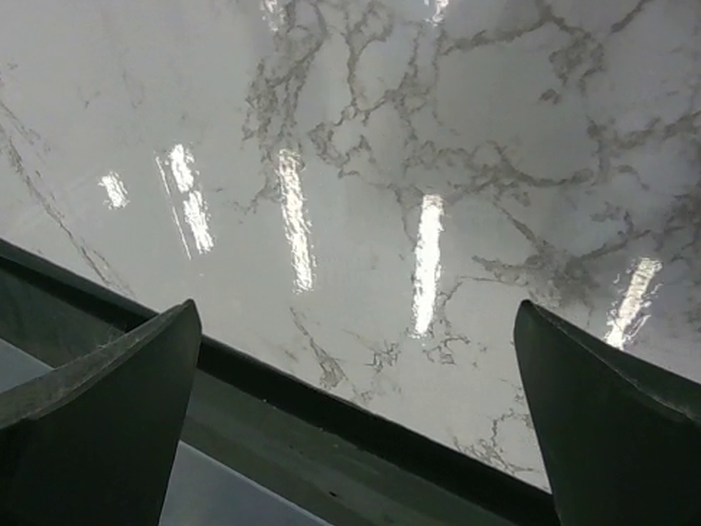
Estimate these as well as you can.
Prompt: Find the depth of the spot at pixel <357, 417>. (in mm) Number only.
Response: 272

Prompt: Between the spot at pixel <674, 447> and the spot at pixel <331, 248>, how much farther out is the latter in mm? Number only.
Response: 117

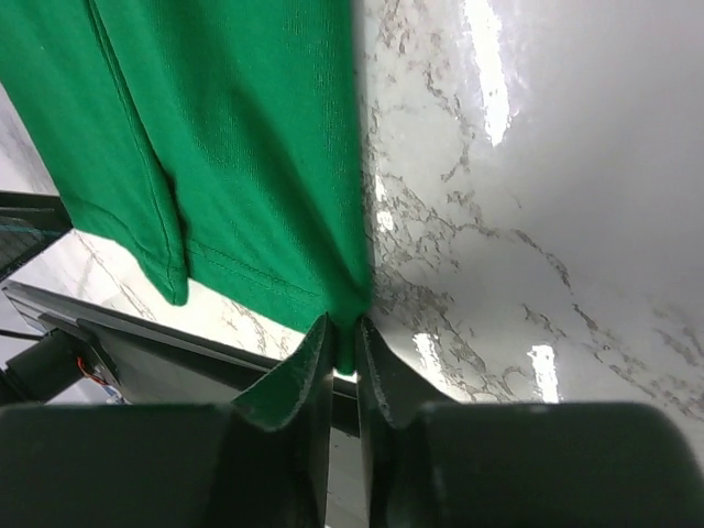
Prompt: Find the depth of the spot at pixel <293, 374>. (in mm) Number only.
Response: 94

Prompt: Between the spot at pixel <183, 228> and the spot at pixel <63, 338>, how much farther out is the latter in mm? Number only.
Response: 310

